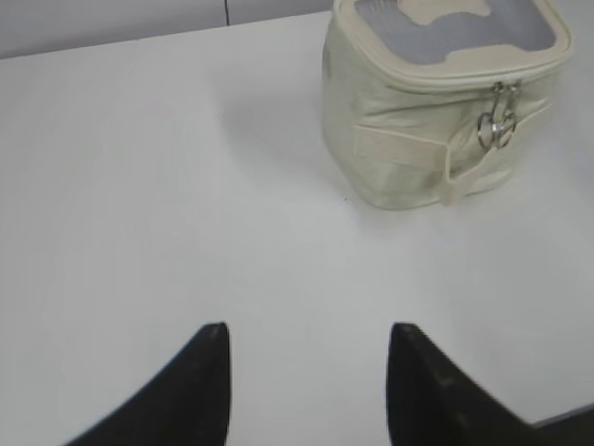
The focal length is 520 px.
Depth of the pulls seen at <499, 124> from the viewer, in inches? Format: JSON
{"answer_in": 14.7}
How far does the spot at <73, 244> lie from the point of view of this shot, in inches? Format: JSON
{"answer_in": 17.6}
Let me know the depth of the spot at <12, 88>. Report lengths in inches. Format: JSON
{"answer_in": 22.9}
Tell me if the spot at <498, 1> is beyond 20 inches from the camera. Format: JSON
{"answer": false}
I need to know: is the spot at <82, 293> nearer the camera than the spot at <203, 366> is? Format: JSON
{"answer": false}
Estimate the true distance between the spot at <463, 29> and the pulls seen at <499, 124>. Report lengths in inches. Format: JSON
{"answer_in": 2.9}
